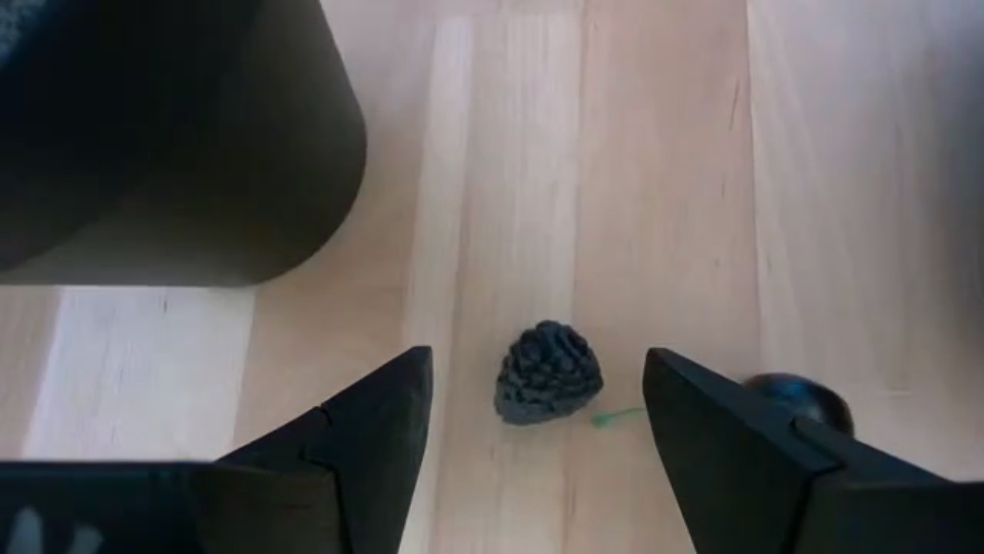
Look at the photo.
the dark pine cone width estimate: 26mm
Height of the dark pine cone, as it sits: 17mm
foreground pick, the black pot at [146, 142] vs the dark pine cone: The black pot
